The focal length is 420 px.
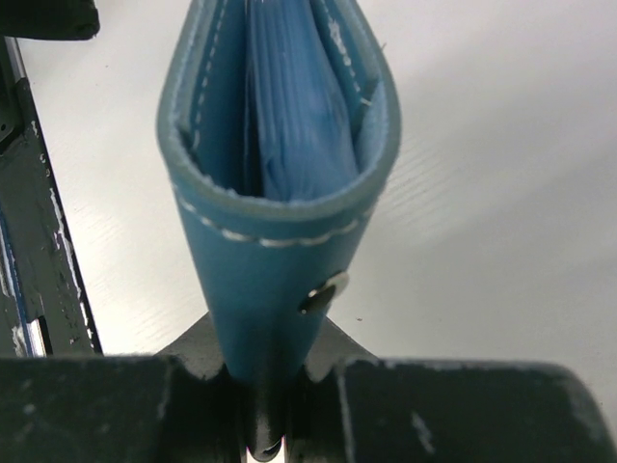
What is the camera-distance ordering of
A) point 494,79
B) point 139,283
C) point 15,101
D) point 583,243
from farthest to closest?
point 15,101
point 139,283
point 494,79
point 583,243

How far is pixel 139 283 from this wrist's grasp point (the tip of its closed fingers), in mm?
158

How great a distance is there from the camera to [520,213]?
20.2 cm

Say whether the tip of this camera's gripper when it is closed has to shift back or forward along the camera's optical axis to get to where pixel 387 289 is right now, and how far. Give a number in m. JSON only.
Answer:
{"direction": "forward", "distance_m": 0.068}

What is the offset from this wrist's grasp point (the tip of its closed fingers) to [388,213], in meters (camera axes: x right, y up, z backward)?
(0.057, 0.027, -0.074)

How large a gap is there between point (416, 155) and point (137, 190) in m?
0.19

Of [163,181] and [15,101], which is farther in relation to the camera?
[15,101]

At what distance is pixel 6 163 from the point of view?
0.34 meters

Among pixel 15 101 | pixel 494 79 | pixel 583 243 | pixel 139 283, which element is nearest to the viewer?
pixel 583 243

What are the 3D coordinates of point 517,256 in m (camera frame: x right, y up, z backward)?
(0.095, -0.011, -0.200)

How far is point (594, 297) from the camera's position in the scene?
188 mm

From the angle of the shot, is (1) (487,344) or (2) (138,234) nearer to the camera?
(1) (487,344)

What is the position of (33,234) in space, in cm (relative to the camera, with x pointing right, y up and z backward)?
(-21.9, -0.3, -31.2)

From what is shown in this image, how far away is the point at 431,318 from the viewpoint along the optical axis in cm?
20.8

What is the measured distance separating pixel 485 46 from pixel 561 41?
1.27 inches

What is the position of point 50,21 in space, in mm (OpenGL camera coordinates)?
(-72, 58, -109)

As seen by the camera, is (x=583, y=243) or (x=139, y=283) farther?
(x=139, y=283)

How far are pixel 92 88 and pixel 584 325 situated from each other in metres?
0.35

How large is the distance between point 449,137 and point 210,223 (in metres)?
0.20

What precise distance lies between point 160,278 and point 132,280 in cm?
2.4

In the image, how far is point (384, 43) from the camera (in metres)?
0.24

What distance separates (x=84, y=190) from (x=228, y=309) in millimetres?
298

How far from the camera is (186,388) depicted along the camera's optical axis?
3.3 centimetres

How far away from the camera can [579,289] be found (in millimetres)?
190

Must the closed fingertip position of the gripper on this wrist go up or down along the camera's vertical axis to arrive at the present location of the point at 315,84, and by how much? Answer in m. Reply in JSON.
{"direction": "up", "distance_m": 0.037}

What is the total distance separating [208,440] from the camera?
4.4 centimetres

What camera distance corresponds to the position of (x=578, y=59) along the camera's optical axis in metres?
0.20
